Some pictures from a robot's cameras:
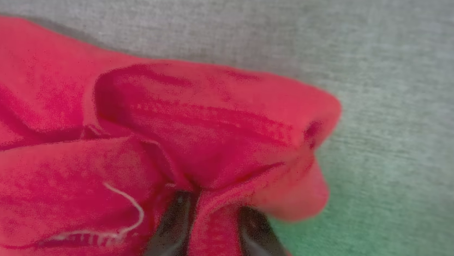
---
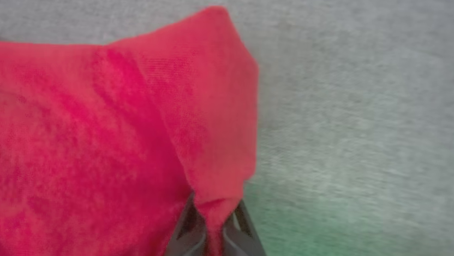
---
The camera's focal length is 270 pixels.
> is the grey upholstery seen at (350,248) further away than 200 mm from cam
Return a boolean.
false
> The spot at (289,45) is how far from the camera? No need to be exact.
The camera is 121 mm from the spot at (289,45).
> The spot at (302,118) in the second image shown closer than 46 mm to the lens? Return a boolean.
false
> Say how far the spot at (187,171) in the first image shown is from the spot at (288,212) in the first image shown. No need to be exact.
That's roughly 37 mm.
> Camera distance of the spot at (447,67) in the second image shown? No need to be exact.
The camera is 119 mm from the spot at (447,67) in the second image shown.
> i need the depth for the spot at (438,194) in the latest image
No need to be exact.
Roughly 106 mm.
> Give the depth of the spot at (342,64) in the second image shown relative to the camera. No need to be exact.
Looks like 119 mm.
